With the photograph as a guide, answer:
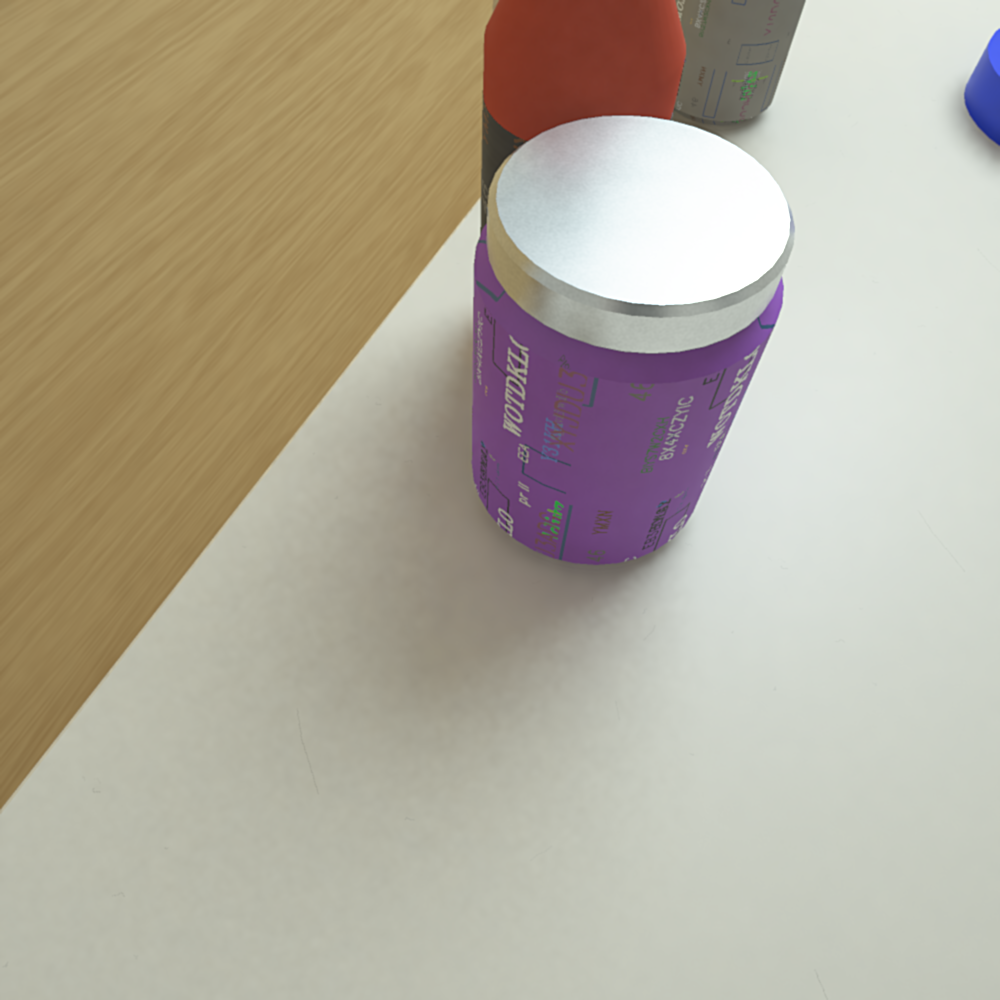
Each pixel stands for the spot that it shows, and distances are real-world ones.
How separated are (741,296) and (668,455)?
0.166 ft

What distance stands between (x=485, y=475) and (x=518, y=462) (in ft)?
0.092

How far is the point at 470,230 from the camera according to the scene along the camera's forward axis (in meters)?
0.360

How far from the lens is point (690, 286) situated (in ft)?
0.588

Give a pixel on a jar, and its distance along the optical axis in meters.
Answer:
(617, 329), 0.181 meters

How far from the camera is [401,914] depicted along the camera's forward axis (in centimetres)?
21.2

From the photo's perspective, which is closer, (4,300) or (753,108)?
(753,108)

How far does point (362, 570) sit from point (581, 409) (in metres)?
0.103

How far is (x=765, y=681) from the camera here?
0.251m

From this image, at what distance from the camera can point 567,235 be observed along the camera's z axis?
0.614 feet

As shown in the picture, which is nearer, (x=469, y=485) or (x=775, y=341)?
(x=469, y=485)

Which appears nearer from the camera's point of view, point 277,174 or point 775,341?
point 775,341

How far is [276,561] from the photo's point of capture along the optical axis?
0.877ft

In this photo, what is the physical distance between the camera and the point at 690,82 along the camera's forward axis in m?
0.393

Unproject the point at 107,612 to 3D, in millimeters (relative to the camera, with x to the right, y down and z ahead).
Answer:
(-347, 99, 719)

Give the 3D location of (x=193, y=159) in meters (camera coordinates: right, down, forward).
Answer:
(-0.227, -0.252, 0.603)

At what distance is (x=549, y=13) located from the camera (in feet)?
0.685

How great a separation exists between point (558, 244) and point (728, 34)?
255 mm
